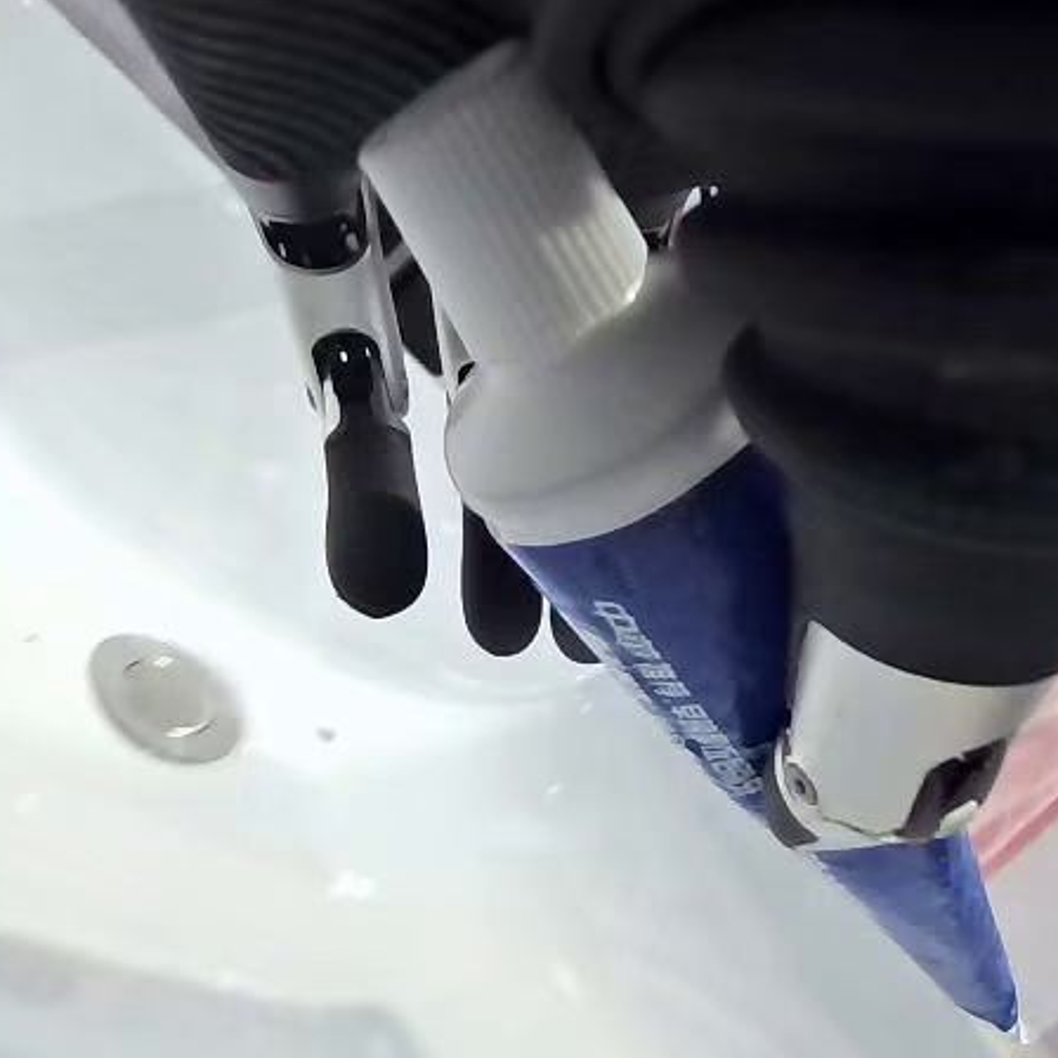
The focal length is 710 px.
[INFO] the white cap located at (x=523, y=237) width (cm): 2
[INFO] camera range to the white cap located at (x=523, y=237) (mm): 62
